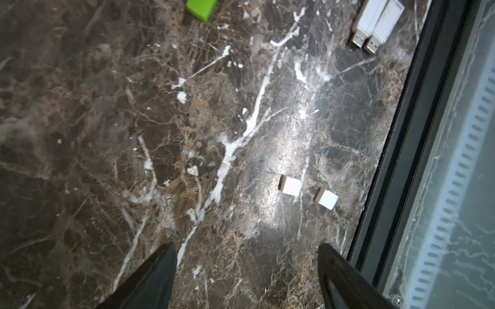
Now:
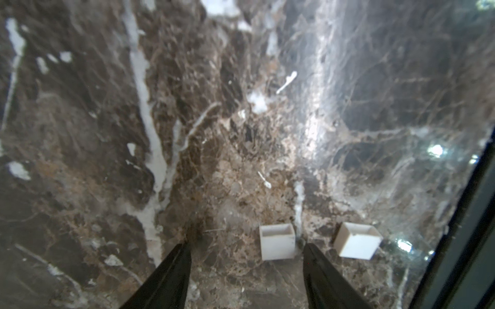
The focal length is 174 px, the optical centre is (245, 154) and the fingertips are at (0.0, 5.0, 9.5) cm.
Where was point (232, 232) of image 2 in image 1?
[269, 174]
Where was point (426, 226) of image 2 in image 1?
[355, 203]
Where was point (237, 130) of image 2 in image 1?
[291, 122]
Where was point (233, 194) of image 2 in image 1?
[278, 151]
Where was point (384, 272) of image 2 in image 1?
[335, 230]
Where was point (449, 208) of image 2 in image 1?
[364, 196]
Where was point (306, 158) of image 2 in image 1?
[313, 146]
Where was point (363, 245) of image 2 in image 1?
[330, 198]
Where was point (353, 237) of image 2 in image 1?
[326, 192]
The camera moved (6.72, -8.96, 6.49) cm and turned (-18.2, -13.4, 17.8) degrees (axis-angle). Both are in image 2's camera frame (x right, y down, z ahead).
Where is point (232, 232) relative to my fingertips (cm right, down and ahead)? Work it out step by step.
In image 1: (269, 174)
Lens distortion: small
Without the rotation = (269, 174) rotated by (18.2, 13.4, -17.8) degrees = (310, 102)
Shift in y = 102 − 232 = -130 px
Pixels from centre = 102 − 154 = -52 px
Depth = (focal length × move down − pixels from centre × move ahead) ÷ shift = (174 × (-8.96) − (-52) × 6.49) ÷ (-130) = (-1559.04 − (-337.48)) ÷ (-130) = -1221.56 ÷ (-130) = 9.4 cm
Right of the camera ≈ -0.7 cm
Down from the camera ≈ 3.9 cm
Offset = (right, down, depth) − fingertips = (-0.7, 3.9, 9.4) − (0.0, 5.0, 9.5) = (-0.7, -1.1, -0.1) cm
Between the fingers? maybe
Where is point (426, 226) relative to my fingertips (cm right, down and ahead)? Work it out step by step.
In image 1: (355, 203)
Lens distortion: small
Without the rotation = (355, 203) rotated by (18.2, 13.4, -17.8) degrees = (425, 101)
Shift in y = 101 − 226 = -125 px
Pixels from centre = 101 − 154 = -53 px
Depth = (focal length × move down − pixels from centre × move ahead) ÷ shift = (174 × (-8.96) − (-53) × 6.49) ÷ (-125) = (-1559.04 − (-343.97)) ÷ (-125) = -1215.07 ÷ (-125) = 9.7 cm
Right of the camera ≈ 10.1 cm
Down from the camera ≈ 3.8 cm
Offset = (right, down, depth) − fingertips = (10.1, 3.8, 9.7) − (0.0, 5.0, 9.5) = (10.1, -1.2, 0.2) cm
Between the fingers? no
